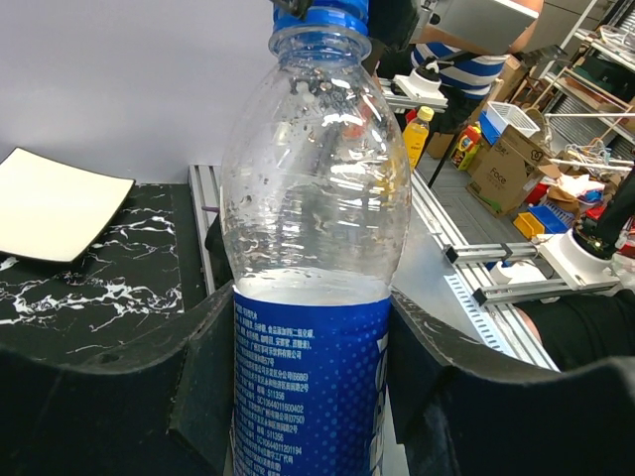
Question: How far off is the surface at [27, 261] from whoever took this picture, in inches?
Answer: Estimated at 22.3 inches.

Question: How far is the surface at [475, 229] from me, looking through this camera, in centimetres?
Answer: 245.4 centimetres or so.

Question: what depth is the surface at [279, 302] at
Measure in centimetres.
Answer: The surface at [279, 302] sits about 10.3 centimetres away.

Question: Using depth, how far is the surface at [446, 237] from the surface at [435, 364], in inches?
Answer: Approximately 33.9 inches.

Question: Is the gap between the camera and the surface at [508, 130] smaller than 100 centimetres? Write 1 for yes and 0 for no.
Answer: 0

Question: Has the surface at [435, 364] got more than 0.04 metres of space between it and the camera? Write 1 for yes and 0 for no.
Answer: 1

